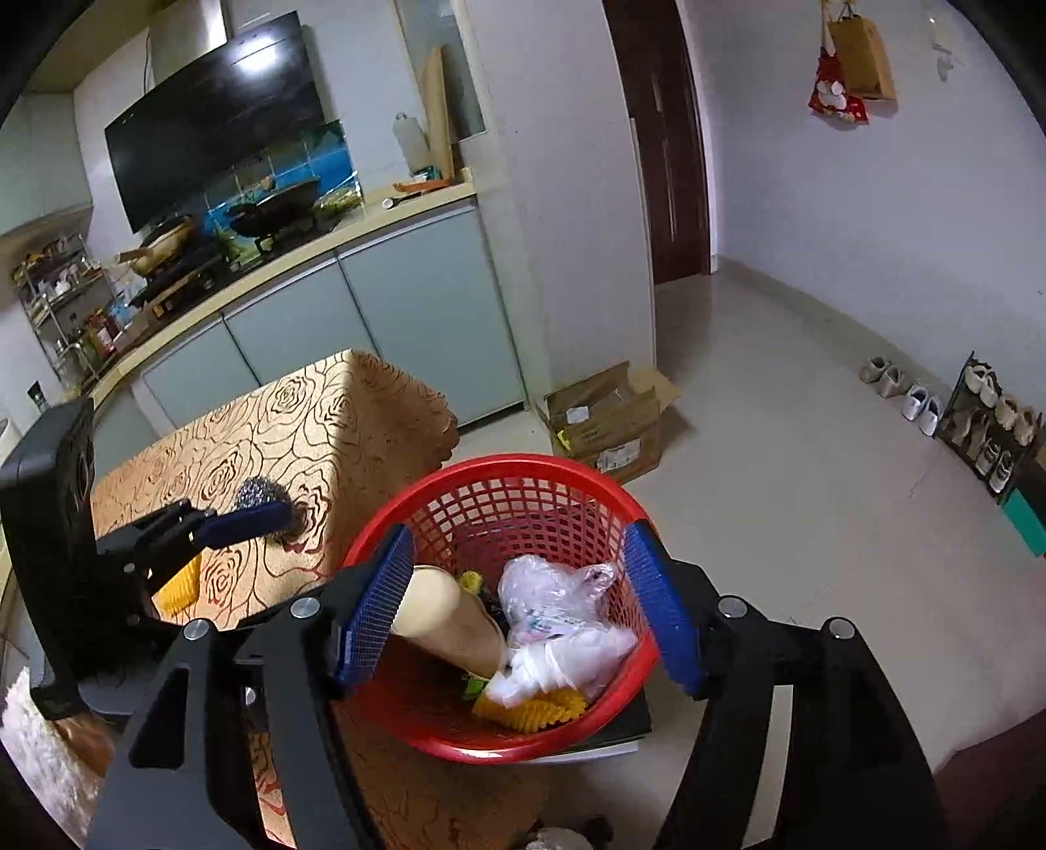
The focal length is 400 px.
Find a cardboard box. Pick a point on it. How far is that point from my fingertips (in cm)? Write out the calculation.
Where the fingertips would meet: pixel (522, 540), depth ≈ 12.9 cm
Cardboard box: pixel (619, 438), depth ≈ 97.4 cm
Ahead = object depth − fingertip depth = 97.4 − 12.9 = 84.5 cm
Right of the fingertips ≈ 24.5 cm
Down from the fingertips ≈ -1.5 cm
Total distance = √(ahead² + right² + down²) = √(84.5² + 24.5² + (-1.5)²) = 88.0 cm
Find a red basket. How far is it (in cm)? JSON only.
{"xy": [484, 512], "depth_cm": 31.6}
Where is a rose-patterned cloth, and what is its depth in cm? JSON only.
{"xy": [346, 429], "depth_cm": 37.6}
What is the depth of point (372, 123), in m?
1.079
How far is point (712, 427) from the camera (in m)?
1.163
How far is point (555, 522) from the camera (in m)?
0.309
